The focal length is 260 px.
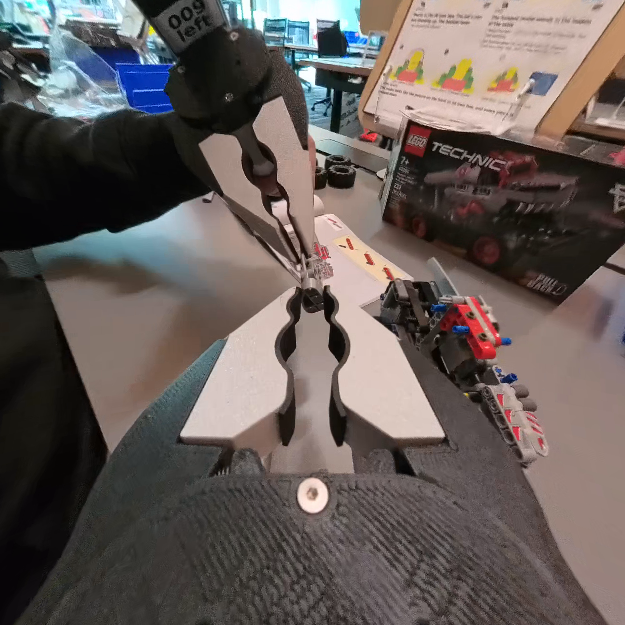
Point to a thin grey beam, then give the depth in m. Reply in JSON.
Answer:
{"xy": [309, 270], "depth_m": 0.154}

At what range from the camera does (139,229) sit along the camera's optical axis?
0.38m

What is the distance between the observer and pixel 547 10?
332 mm

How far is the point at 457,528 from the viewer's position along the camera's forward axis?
4.5 cm

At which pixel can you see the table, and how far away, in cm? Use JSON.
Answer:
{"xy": [169, 322], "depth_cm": 26.5}

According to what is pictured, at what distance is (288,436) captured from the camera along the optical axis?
3.10 inches

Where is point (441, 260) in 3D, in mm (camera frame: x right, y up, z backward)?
(179, 72, -365)

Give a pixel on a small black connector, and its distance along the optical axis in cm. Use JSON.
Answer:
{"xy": [313, 302], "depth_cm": 14.7}

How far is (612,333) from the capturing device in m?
0.29

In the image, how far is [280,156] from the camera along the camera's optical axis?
164 millimetres

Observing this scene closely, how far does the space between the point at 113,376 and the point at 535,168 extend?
0.45m

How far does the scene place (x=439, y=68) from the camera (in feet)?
1.36

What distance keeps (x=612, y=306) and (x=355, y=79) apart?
2.27m

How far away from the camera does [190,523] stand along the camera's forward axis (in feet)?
0.15

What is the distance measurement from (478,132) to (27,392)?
466 millimetres

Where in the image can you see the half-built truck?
(457, 341)

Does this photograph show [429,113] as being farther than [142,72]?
No

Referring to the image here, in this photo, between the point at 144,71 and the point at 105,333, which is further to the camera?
the point at 144,71

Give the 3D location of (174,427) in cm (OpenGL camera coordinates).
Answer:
(-3.4, -2.9, -6.5)

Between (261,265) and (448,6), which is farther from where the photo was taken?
(448,6)

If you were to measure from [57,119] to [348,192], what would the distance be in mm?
405

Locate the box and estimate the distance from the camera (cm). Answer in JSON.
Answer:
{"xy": [507, 188], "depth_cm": 29.4}

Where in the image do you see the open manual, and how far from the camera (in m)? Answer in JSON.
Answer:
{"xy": [359, 256], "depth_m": 0.360}
